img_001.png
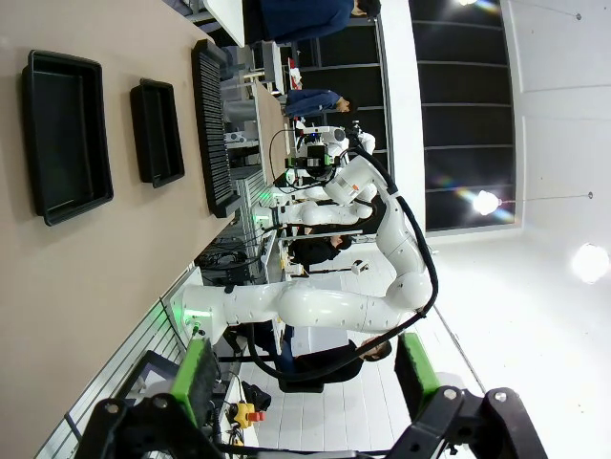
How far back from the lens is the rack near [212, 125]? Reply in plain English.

Seen from the camera, the rack near [212, 125] lies at a depth of 0.89m.

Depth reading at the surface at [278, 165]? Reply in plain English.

The distance between the lens and the surface at [278, 165] is 2.36m.

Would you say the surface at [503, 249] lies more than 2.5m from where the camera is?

Yep.

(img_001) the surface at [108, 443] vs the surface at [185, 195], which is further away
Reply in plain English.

Between the surface at [108, 443] and the surface at [185, 195], the greater distance from the camera belongs to the surface at [185, 195].

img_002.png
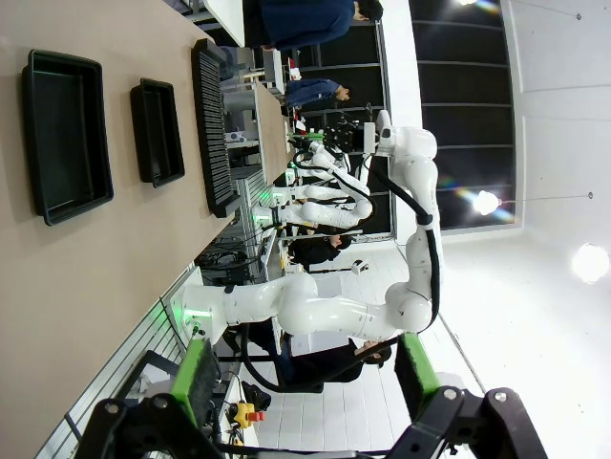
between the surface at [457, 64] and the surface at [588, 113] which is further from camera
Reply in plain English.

Of the surface at [457, 64] and the surface at [588, 113], the one with the larger depth is the surface at [457, 64].

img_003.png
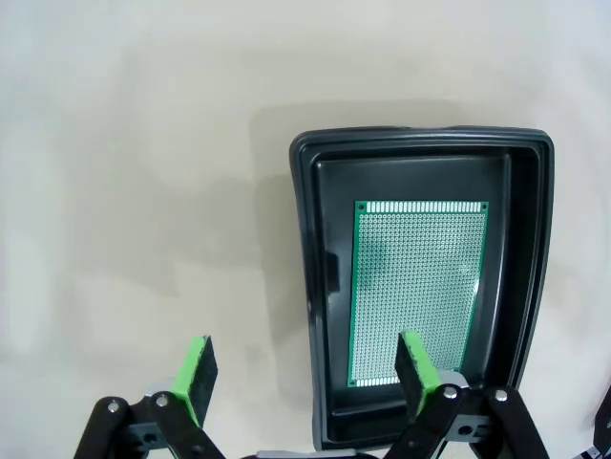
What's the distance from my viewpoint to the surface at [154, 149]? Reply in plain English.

From the look of it, the surface at [154, 149] is 0.17m from the camera.

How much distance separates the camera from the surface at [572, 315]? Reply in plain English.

The z-distance from the camera to the surface at [572, 315] is 0.21m.

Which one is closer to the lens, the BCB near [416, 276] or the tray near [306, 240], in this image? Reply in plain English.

Out of the BCB near [416, 276] and the tray near [306, 240], closest to the camera is the tray.

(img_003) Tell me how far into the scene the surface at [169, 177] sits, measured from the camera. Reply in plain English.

The photo places the surface at [169, 177] at a depth of 0.17m.

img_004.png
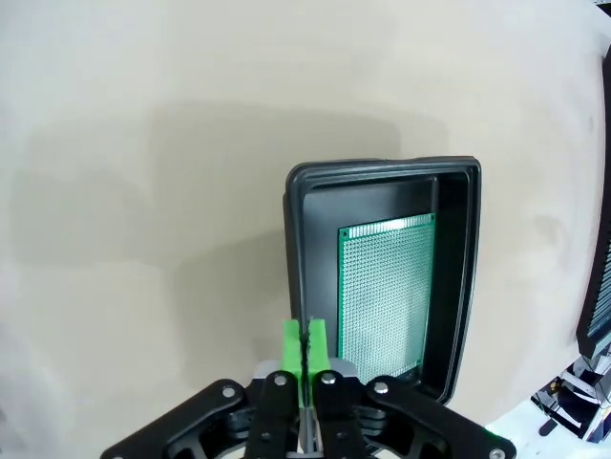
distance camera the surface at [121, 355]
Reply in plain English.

The photo places the surface at [121, 355] at a depth of 0.20m.

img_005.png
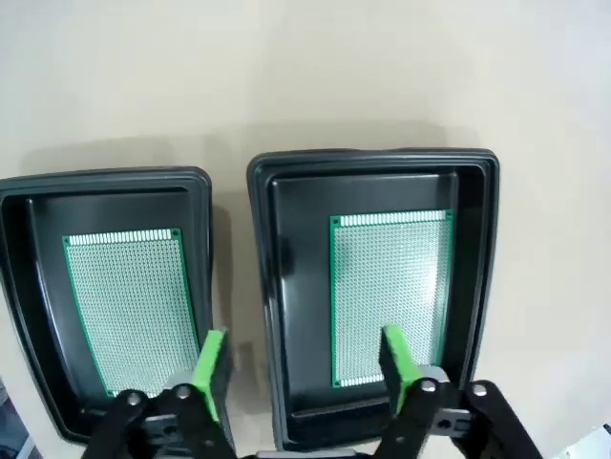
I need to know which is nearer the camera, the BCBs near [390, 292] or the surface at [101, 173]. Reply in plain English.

In the depth comparison of the BCBs near [390, 292] and the surface at [101, 173], the closer one is the surface at [101, 173].

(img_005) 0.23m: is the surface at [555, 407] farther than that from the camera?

Yep.

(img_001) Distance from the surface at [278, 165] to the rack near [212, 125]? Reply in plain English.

Taking depth into account, the rack near [212, 125] and the surface at [278, 165] are 1.48m apart.

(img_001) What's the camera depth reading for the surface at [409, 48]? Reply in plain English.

The distance between the lens and the surface at [409, 48] is 4.96m.

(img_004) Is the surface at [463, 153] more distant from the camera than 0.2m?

Yep.

